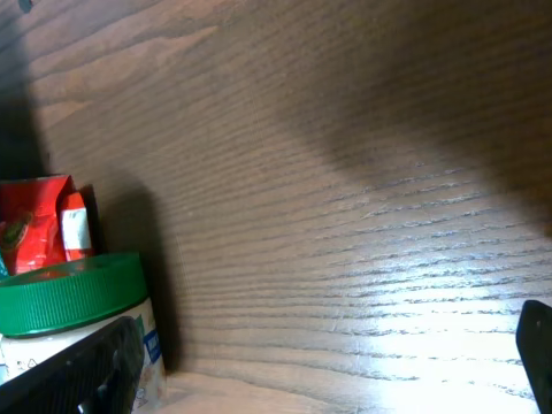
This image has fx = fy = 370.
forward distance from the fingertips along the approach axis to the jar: 0.062 m
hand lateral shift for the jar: left: 0.117 m
